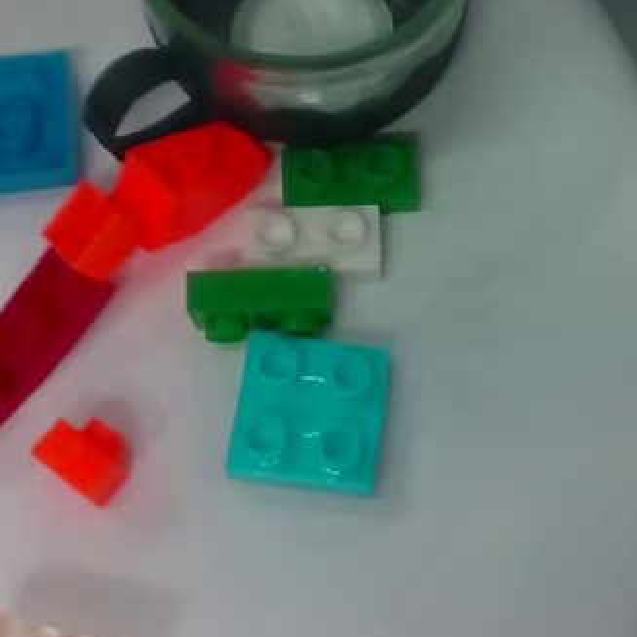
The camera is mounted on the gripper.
Does hugging the right side of the frame give more or less clearance from the red block at (88,458) than hugging the left side?
Answer: more
Was the camera aimed too far left to have the blue block at (6,137) centred?
Answer: no
